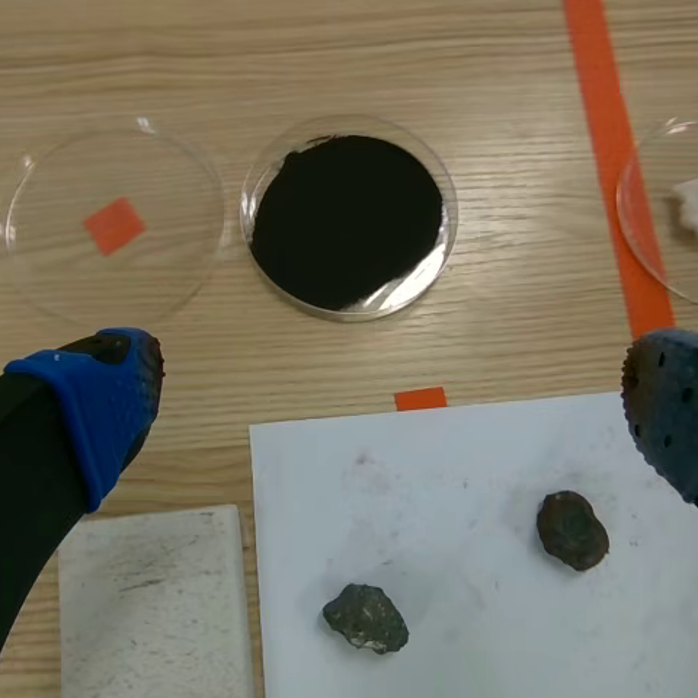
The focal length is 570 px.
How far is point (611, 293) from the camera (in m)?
0.24
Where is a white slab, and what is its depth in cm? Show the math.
Position in the image: (150, 604)
Edges: (60, 606), (246, 601)
Apparent size = √((246 - 60)² + (606 - 601)²) = 186 px
Actual size ≈ 6.3 cm
Distance from the camera = focal length × actual size / apparent size = 570 × 6.3 / 186 = 19.3 cm
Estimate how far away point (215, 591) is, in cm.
19.5
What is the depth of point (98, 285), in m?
0.23
